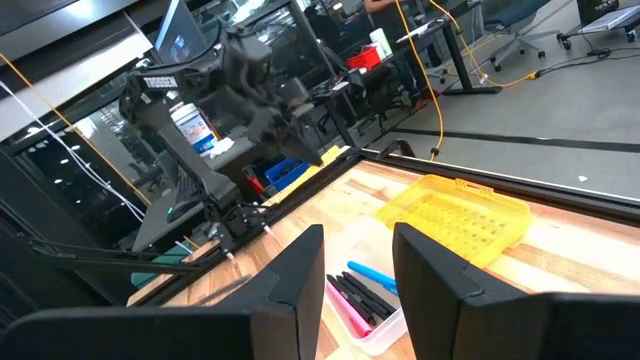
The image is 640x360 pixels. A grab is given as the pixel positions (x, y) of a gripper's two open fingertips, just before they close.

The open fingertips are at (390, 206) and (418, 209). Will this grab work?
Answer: Yes

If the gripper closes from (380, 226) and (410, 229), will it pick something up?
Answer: No

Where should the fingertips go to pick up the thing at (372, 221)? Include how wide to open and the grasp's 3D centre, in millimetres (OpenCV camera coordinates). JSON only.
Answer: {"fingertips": [[482, 247], [511, 261]], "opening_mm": 42, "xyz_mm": [205, 90, 388]}

